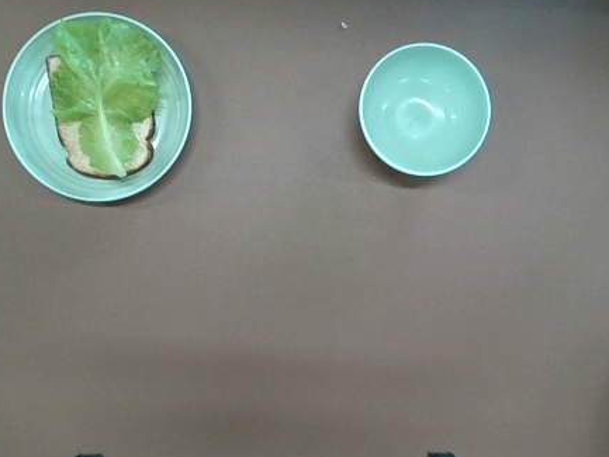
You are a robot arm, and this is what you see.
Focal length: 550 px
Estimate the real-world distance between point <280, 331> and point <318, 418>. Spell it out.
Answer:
four inches
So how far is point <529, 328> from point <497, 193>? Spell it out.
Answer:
six inches
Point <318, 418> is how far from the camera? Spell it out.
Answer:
twenty-three inches
